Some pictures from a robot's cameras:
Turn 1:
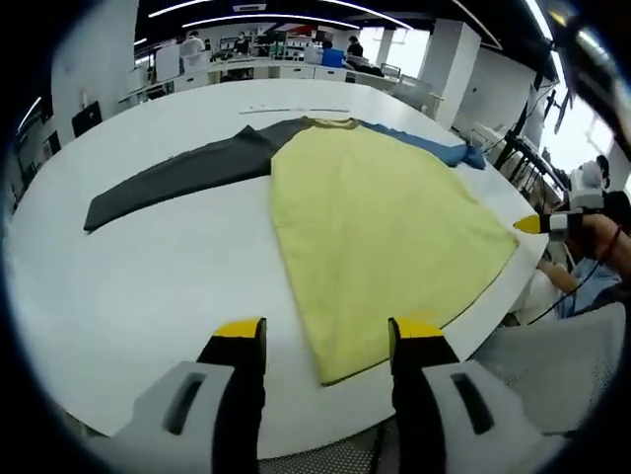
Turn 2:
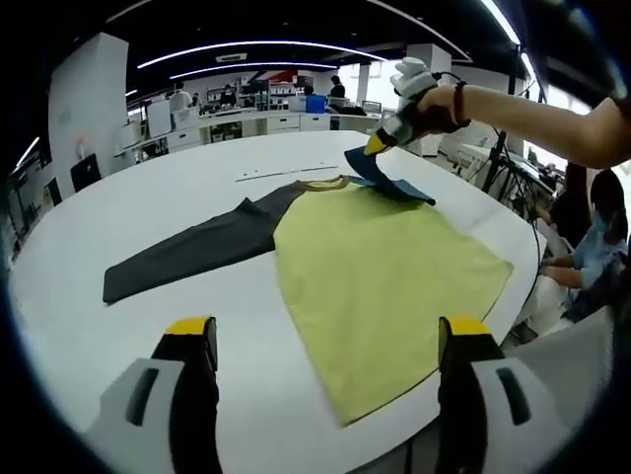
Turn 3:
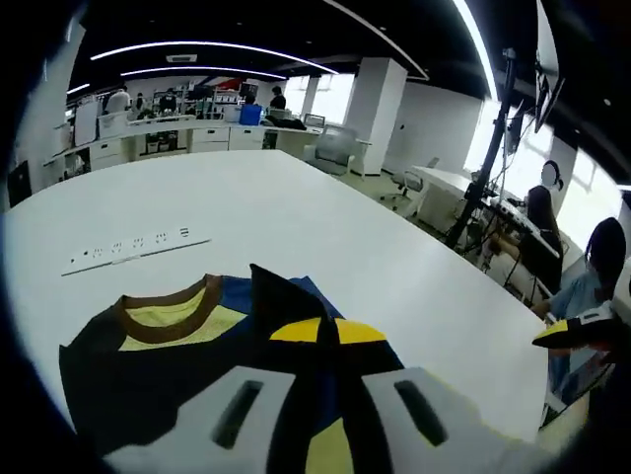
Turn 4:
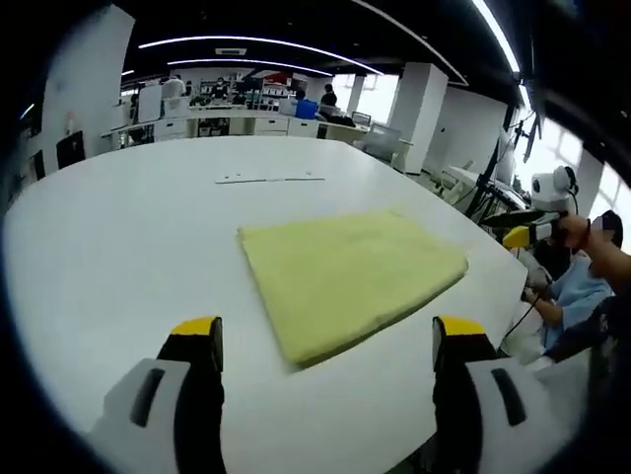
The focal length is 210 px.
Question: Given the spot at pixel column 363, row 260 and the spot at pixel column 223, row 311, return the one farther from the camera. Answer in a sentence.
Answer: That would be the spot at pixel column 363, row 260.

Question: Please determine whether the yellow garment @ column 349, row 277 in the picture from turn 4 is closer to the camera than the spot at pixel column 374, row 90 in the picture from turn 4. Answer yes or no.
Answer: Yes.

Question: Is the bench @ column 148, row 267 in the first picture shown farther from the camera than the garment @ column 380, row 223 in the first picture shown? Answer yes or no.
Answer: No.

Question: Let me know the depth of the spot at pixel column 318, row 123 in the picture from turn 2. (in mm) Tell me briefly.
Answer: Roughly 2325 millimetres from the viewpoint.

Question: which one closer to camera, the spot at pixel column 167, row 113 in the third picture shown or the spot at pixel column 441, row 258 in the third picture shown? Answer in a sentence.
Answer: The closer one is the spot at pixel column 441, row 258 in the third picture shown.

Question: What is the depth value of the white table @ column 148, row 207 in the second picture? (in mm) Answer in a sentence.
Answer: It's 370 millimetres away.

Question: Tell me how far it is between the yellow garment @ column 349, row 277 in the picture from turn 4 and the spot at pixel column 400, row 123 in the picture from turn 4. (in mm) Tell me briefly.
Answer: Roughly 4638 millimetres.

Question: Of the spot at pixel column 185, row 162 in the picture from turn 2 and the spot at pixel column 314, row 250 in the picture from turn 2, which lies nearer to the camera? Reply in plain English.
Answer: Looks like the spot at pixel column 314, row 250 in the picture from turn 2.

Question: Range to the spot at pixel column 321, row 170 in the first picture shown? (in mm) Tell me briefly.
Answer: Somewhere near 266 millimetres.

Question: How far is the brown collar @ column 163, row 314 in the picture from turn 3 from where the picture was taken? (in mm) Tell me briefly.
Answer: Roughly 153 millimetres from the viewpoint.

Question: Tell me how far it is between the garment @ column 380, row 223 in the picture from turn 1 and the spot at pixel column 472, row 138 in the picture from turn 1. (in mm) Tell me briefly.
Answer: About 3112 millimetres, straight-line.

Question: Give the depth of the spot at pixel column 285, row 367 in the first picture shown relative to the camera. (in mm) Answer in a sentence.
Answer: The spot at pixel column 285, row 367 in the first picture shown sits about 118 millimetres away.

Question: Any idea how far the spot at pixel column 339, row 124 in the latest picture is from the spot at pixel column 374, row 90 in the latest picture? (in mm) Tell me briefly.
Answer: Estimated: 3582 millimetres.

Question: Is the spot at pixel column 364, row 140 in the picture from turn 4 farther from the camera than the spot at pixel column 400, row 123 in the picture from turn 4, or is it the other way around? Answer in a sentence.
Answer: It would be the spot at pixel column 400, row 123 in the picture from turn 4.

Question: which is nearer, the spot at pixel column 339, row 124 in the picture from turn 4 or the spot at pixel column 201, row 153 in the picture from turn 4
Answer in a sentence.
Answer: That's the spot at pixel column 201, row 153 in the picture from turn 4.

